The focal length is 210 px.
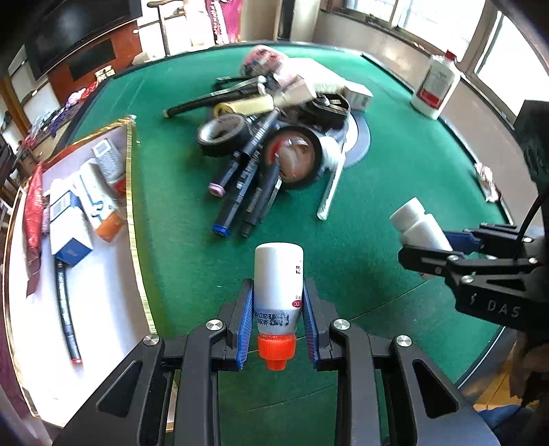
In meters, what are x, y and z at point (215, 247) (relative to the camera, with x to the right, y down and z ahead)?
(-0.050, 0.013, 0.171)

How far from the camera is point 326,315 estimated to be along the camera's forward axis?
0.284 ft

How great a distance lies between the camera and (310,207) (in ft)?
0.639

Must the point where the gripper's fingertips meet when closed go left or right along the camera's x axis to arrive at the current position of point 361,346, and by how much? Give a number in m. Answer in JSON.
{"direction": "right", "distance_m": 0.032}

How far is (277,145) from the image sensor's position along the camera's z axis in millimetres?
182

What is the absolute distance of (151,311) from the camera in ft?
0.357

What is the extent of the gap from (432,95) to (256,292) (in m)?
0.502

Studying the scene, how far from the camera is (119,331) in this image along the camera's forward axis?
126 mm

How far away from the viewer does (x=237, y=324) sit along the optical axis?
0.262 ft

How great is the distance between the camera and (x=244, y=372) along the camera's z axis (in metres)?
0.130

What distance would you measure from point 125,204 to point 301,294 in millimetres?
190

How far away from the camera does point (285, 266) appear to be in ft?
0.349

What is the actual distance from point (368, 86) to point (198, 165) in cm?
40.0

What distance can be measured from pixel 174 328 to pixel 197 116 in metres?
0.258

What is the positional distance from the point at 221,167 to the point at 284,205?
0.079 metres

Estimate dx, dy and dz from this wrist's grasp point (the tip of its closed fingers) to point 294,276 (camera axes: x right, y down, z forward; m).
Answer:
(0.010, -0.012, -0.023)

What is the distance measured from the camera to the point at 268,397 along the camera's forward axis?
4.82 inches

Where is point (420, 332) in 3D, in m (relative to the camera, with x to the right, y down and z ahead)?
(0.138, 0.096, 0.149)

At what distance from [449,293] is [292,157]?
0.730 feet

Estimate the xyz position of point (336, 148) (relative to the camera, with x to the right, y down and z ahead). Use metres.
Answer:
(0.062, -0.084, 0.196)

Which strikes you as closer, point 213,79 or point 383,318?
point 383,318

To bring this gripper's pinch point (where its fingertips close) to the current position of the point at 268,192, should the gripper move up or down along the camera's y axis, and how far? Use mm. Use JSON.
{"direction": "up", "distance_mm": 68}

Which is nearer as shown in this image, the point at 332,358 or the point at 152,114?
the point at 332,358

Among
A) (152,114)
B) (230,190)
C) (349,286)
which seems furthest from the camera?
(152,114)

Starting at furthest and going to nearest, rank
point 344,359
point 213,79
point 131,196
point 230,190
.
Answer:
point 213,79, point 230,190, point 131,196, point 344,359

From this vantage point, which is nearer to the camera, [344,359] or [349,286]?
[344,359]

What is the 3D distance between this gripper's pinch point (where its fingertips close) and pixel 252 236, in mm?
60
